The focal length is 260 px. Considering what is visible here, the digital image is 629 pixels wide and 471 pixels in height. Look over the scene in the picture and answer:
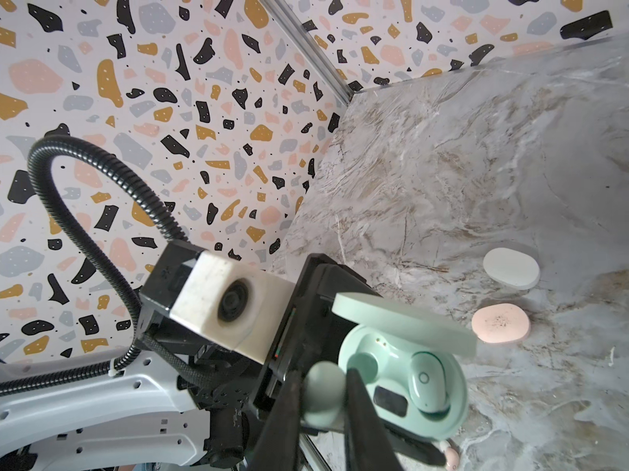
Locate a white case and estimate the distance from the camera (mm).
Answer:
(511,269), 318 mm

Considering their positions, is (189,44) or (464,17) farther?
(189,44)

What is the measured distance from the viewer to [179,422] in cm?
38.4

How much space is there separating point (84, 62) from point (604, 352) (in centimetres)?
85.6

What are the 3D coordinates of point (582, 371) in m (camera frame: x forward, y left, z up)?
(0.263, -0.277, -0.132)

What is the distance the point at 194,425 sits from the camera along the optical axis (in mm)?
391

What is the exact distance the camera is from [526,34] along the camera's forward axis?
17.15 inches

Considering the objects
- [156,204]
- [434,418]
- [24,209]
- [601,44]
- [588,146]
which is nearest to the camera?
[434,418]

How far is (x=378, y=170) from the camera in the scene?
579 millimetres

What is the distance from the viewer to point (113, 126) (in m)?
0.54

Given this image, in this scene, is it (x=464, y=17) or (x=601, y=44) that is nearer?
(x=601, y=44)

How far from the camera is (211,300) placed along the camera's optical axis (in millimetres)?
107

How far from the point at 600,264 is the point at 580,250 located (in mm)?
22

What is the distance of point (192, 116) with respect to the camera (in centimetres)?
60.9

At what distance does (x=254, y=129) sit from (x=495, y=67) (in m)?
0.54

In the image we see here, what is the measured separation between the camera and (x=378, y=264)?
48.5cm

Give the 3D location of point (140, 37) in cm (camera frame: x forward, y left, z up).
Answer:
(52.8, 34.2, 36.6)

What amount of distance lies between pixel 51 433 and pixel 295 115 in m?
0.72
